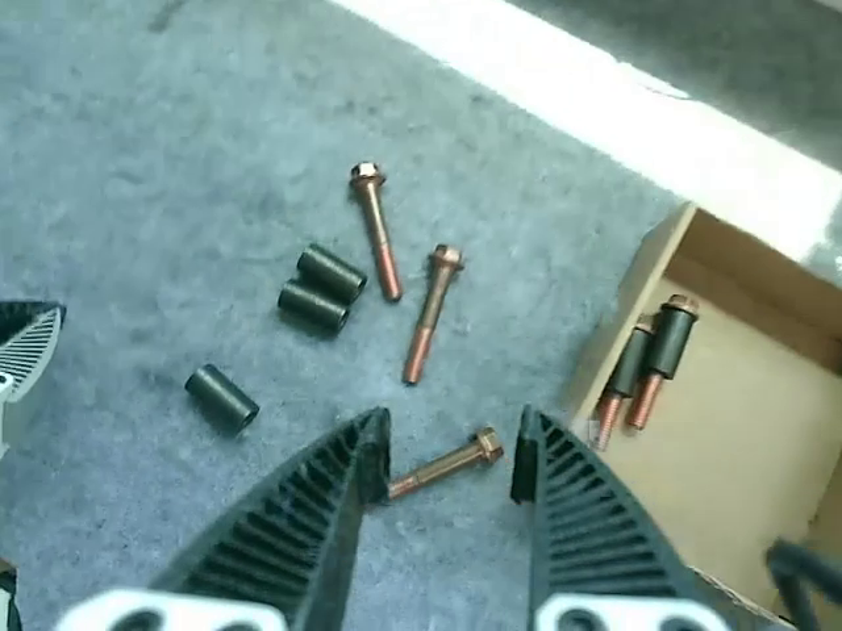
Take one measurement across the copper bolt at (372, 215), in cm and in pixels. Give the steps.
Real span ≈ 7.5 cm
Opposite edges: (365, 162), (385, 298)
Apparent span = √((385 − 365)² + (298 − 162)²) = 137 px
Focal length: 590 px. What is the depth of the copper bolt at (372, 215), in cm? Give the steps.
Distance = focal length × real span ÷ apparent span = 590 × 7.5 ÷ 137 = 32.3 cm
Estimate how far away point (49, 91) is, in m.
0.333
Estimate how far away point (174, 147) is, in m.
0.331
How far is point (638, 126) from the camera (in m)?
0.355
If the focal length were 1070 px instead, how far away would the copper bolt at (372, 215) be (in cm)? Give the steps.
Distance = focal length × real span ÷ apparent span = 1070 × 7.5 ÷ 137 = 58.6 cm
